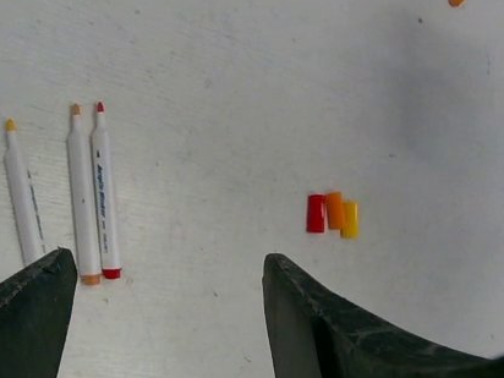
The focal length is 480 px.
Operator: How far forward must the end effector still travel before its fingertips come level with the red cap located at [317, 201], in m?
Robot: 0.166 m in the pointing direction.
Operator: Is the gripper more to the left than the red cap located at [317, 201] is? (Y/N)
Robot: Y
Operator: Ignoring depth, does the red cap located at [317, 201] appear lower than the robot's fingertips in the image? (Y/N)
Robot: N.
